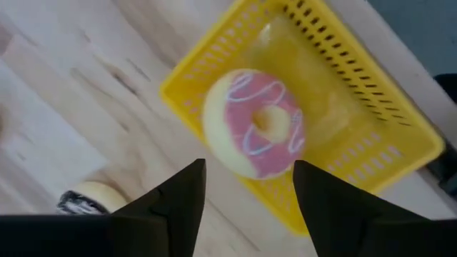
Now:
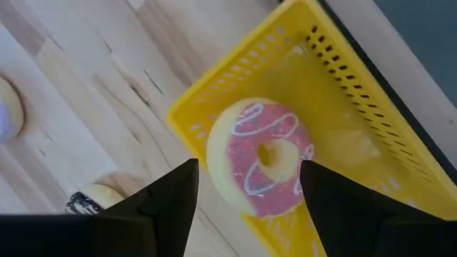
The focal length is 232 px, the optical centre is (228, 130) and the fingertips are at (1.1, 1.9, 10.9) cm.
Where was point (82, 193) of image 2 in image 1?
[73, 191]
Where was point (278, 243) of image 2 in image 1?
[278, 204]
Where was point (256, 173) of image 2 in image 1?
[253, 136]
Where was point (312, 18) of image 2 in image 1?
out of view
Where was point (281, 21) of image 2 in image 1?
out of view
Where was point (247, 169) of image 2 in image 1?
[245, 131]
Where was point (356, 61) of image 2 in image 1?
[334, 19]
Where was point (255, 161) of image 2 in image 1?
[251, 125]
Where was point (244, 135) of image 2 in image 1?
[239, 101]
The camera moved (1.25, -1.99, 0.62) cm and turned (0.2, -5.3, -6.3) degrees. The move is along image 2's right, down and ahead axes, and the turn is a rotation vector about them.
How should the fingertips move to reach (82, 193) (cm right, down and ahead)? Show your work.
Same point in image 1: (73, 191)
Lens distortion: small
Corrected for the turn = (73, 191) rotated by (-0.2, 5.3, 6.3) degrees = (97, 173)
Parallax in y = 173 - 193 = -20 px
Pixels from centre = 173 - 130 = 43 px
Depth = (focal length * move down - pixels from centre * move ahead) / parallax = (232 * (-1.99) - 43 * 0.62) / (-20) = (-461.68 - 26.66) / (-20) = -488.34 / (-20) = 24.4 cm
Right of the camera ≈ -15.6 cm
Down from the camera ≈ 6.7 cm
Offset = (right, down, depth) - fingertips = (-15.6, 6.7, 24.4) - (1.1, 1.9, 10.9) = (-16.7, 4.8, 13.5) cm
Between the fingers? no
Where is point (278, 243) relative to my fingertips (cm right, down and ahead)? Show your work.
Same point in image 1: (278, 204)
Lens distortion: small
Corrected for the turn = (278, 204) rotated by (-0.2, 5.3, 6.3) degrees = (292, 213)
Parallax in y = 213 - 243 = -30 px
Pixels from centre = 213 - 130 = 83 px
Depth = (focal length * move down - pixels from centre * move ahead) / parallax = (232 * (-1.99) - 83 * 0.62) / (-30) = (-461.68 - 51.46) / (-30) = -513.14 / (-30) = 17.1 cm
Right of the camera = (x - centre x) * depth / focal length = (278 - 228) * 17.1 / 232 = 3.7 cm
Down from the camera = (y - centre y) * depth / focal length = (243 - 130) * 17.1 / 232 = 8.3 cm
Offset = (right, down, depth) - fingertips = (3.7, 8.3, 17.1) - (1.1, 1.9, 10.9) = (2.6, 6.4, 6.2) cm
Between the fingers? no
